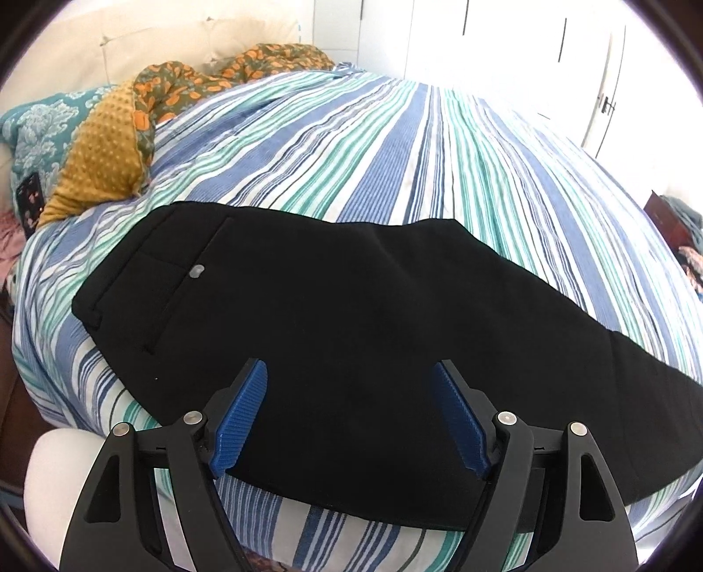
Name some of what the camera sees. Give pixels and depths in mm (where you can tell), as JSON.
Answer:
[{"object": "grey button", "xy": [197, 272], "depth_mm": 168}, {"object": "teal pillow", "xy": [39, 128]}, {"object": "striped bed", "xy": [395, 145], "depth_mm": 419}]

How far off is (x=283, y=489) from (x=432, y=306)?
0.154 m

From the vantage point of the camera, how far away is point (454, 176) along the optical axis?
370 mm

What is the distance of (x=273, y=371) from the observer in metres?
0.142

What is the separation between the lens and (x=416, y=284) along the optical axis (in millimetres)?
203

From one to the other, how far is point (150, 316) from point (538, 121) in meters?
1.865

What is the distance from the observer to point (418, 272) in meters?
0.212

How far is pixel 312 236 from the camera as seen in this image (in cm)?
20.2

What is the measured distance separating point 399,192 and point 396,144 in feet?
0.555

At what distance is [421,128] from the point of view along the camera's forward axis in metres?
0.514

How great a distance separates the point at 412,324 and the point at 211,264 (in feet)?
0.482

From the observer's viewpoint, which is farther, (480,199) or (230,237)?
(480,199)

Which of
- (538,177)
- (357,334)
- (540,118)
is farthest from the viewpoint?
(540,118)

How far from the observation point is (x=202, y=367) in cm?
13.3

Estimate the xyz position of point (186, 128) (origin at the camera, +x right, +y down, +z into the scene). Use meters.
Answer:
(-0.321, -0.320, 0.393)

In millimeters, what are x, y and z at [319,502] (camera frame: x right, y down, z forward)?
(-14, 101, 100)

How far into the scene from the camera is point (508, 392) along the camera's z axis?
14.7cm
